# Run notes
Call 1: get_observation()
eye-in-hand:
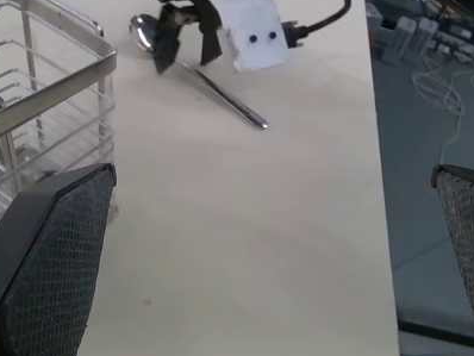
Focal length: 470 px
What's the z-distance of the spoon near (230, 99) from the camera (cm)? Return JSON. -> {"value_cm": 41.4}
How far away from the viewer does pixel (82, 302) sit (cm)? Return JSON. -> {"value_cm": 8.3}
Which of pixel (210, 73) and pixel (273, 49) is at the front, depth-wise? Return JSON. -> {"value": "pixel (273, 49)"}
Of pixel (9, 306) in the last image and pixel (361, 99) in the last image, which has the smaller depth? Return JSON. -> {"value": "pixel (9, 306) in the last image"}
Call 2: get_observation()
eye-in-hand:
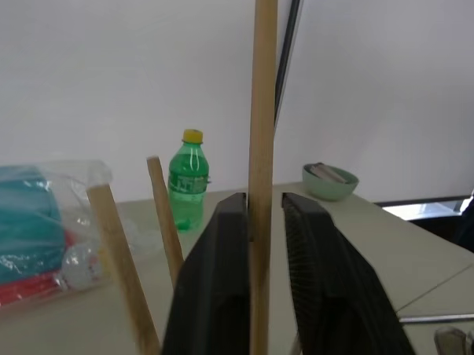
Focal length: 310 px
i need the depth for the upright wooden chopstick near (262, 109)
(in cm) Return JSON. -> {"value_cm": 9.7}
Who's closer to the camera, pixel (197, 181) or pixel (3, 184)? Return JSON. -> {"value": "pixel (3, 184)"}
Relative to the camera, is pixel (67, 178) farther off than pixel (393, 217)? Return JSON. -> {"value": false}
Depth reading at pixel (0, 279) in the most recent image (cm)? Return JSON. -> {"value_cm": 28.6}
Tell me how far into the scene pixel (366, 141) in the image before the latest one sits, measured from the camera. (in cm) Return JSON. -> {"value_cm": 42.4}
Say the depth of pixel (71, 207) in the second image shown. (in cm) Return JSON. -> {"value_cm": 35.1}
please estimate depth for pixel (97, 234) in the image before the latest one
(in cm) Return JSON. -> {"value_cm": 9.3}
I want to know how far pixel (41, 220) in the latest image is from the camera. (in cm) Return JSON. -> {"value_cm": 31.2}
